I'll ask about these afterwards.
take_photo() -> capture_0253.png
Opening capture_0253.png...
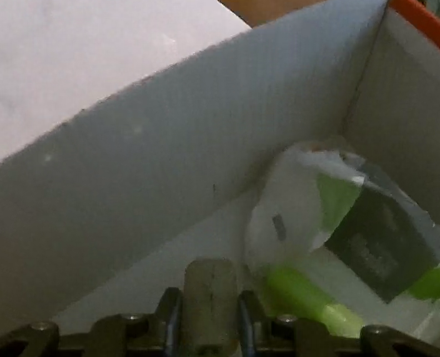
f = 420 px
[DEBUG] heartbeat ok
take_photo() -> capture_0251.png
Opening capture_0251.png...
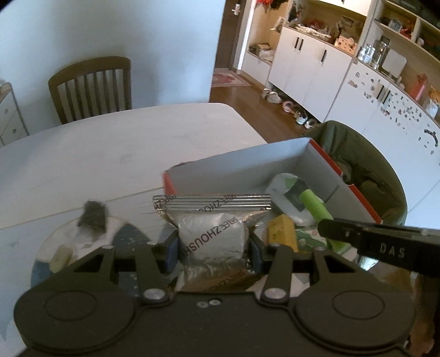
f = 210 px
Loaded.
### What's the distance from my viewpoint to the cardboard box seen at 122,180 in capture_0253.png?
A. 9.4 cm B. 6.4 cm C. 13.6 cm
C. 13.6 cm

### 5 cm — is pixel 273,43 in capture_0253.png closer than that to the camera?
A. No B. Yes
A. No

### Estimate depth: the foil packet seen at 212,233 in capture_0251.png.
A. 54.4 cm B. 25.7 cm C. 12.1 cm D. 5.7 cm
C. 12.1 cm

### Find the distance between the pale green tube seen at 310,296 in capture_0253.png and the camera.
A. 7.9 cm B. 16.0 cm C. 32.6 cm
B. 16.0 cm

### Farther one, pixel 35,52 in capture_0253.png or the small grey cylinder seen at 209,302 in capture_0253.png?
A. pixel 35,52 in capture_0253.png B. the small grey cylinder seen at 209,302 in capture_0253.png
A. pixel 35,52 in capture_0253.png

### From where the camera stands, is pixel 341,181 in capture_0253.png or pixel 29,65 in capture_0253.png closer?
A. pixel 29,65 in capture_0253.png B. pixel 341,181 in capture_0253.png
B. pixel 341,181 in capture_0253.png

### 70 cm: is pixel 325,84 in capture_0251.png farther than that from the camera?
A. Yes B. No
A. Yes

